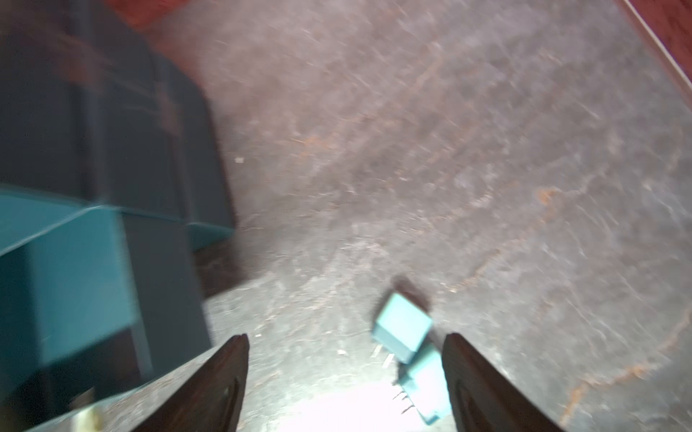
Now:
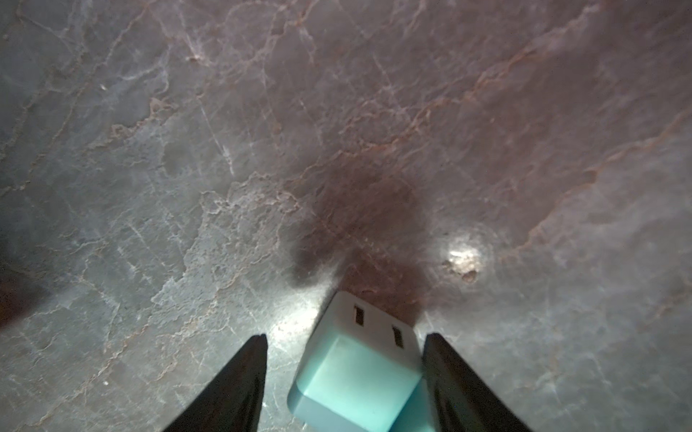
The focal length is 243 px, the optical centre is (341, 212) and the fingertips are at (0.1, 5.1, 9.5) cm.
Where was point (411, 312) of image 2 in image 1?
[427, 305]
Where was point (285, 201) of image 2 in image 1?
[375, 247]
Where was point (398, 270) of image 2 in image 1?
[421, 284]
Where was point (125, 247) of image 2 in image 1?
[298, 259]
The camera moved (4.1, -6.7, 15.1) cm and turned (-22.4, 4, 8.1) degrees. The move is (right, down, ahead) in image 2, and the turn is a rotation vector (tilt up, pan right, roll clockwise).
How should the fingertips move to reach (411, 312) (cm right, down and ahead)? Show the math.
Match in image 1: (427, 305)
Lens distortion: small
With the camera's turn undone = (427, 305) rotated by (22.4, -4, -8.1) degrees = (409, 195)
Disparity in y = 195 - 312 = -117 px
Pixels from centre = 195 - 212 = -17 px
Depth = (focal length * move down - pixels from centre * move ahead) / disparity = (243 * (-6.7) - (-17) * 15.1) / (-117) = (-1628.1 - (-256.7)) / (-117) = -1371.4 / (-117) = 11.7 cm
Right of the camera ~ 3.4 cm
Down from the camera ~ 4.5 cm
Offset = (right, down, depth) - fingertips = (3.4, 4.5, 11.7) - (0.1, 5.1, 9.5) = (3.3, -0.6, 2.2) cm
Between the fingers? no
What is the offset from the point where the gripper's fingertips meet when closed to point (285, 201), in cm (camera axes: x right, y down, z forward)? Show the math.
Match in image 1: (375, 247)
Lens distortion: small
With the camera's turn undone = (375, 247) rotated by (22.4, -4, -8.1) degrees = (356, 147)
Disparity in x = 356 - 285 = 71 px
Pixels from centre = 356 - 341 = 15 px
Depth = (focal length * move right - pixels from centre * move ahead) / disparity = (243 * 4.1 - 15 * 15.1) / 71 = (996.3 - 226.5) / 71 = 769.8 / 71 = 10.8 cm
Right of the camera = (x - centre x) * depth / focal length = (285 - 341) * 10.8 / 243 = -2.5 cm
Down from the camera = (y - centre y) * depth / focal length = (201 - 212) * 10.8 / 243 = -0.5 cm
Offset = (right, down, depth) - fingertips = (-2.5, -0.5, 10.8) - (0.1, 5.1, 9.5) = (-2.6, -5.6, 1.3) cm
Between the fingers? no
